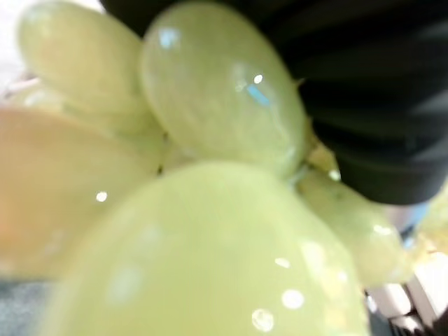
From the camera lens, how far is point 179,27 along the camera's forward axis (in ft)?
0.197

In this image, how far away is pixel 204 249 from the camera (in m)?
0.063

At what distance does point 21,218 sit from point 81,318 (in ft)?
0.148

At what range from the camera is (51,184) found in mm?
69

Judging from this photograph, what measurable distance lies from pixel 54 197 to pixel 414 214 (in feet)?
0.383

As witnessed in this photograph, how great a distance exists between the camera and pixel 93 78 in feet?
0.209

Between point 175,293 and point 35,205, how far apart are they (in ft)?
0.184

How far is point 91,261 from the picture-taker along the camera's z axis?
0.216ft

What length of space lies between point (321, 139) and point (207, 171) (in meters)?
0.039

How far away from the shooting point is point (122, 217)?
7.2 cm

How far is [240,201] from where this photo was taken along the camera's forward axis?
0.068 metres

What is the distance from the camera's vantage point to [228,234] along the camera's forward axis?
6.4cm

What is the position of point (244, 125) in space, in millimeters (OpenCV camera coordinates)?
(5, -18, 67)

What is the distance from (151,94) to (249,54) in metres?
0.031

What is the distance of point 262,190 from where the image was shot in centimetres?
7.2

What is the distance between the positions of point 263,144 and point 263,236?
0.094ft

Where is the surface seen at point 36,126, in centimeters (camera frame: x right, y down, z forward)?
(-5.6, -1.6, 6.4)

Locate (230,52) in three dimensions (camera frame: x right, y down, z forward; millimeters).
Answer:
(1, -36, 61)
